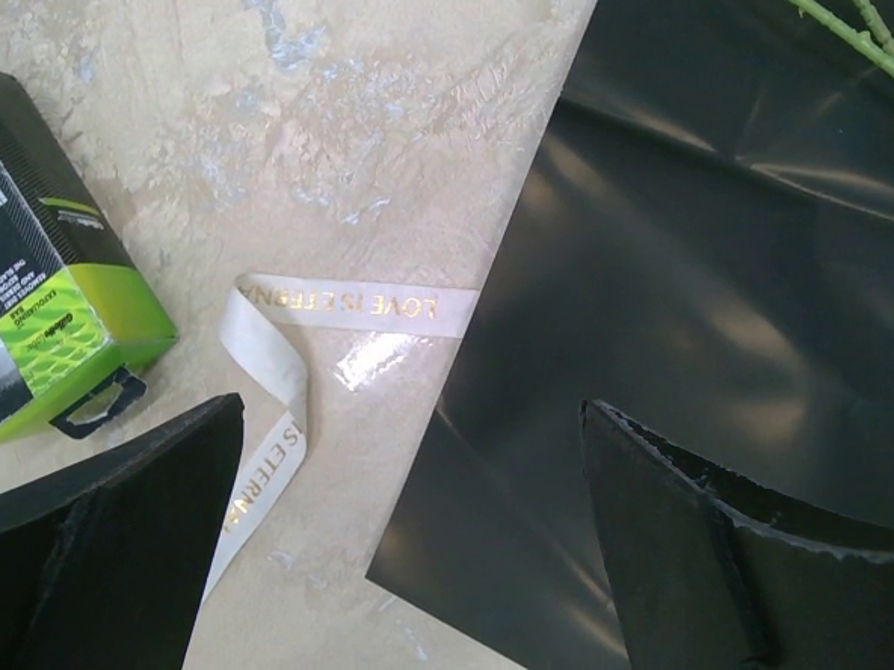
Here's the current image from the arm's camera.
<question>Right or left: which way to slide the gripper toward the green-and-black box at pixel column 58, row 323?</question>
<answer>left</answer>
<question>Does the black paper sheet at pixel column 705, row 266 appear on the right-hand side relative to the gripper? Answer yes or no.</question>
<answer>Yes.</answer>
<question>how much further does the gripper need to advance to be level with the black paper sheet at pixel column 705, row 266
[inches] Digits only.</question>
<answer>4.6</answer>
<question>What's the approach distance from the fingertips to the green-and-black box (inches)? Digits only.</question>
<answer>3.9</answer>
